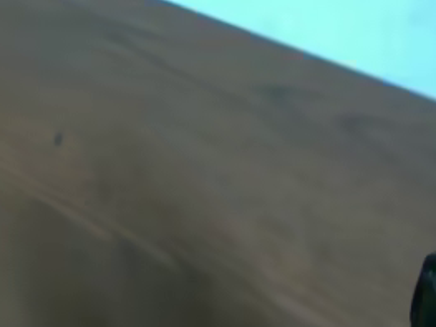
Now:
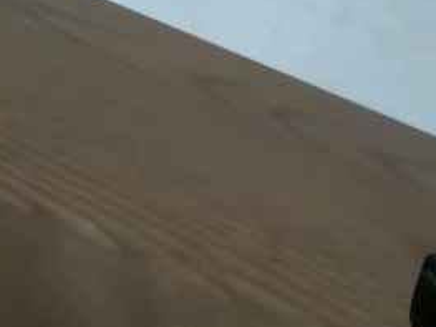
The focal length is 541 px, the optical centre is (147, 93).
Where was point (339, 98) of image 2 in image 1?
[410, 94]
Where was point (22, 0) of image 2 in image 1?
[106, 22]
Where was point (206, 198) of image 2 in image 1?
[263, 220]
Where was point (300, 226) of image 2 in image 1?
[349, 243]
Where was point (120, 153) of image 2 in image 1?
[190, 181]
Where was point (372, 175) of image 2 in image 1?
[431, 182]
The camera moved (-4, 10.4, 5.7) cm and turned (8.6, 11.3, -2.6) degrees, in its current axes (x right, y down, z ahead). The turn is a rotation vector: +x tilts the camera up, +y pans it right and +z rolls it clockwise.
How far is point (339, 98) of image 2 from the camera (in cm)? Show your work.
Same point in image 1: (410, 94)
Lens distortion: small
Corrected for the turn = (410, 94) rotated by (-8.6, -11.3, 2.6) degrees = (288, 182)
Parallax in y = 182 - 98 = 84 px
Pixels from centre = 182 - 93 = 89 px
Depth = (focal length * move down - pixels from centre * move ahead) / parallax = (541 * 10.4 - 89 * 5.7) / 84 = (5626.4 - 507.3) / 84 = 5119.1 / 84 = 60.9 cm
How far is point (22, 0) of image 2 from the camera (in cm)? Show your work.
Same point in image 1: (106, 22)
Lens distortion: small
Corrected for the turn = (106, 22) rotated by (-8.6, -11.3, 2.6) degrees = (-2, 98)
Parallax in y = 98 - 0 = 98 px
Pixels from centre = 98 - 93 = 5 px
Depth = (focal length * move down - pixels from centre * move ahead) / parallax = (541 * 10.4 - 5 * 5.7) / 98 = (5626.4 - 28.5) / 98 = 5597.9 / 98 = 57.1 cm
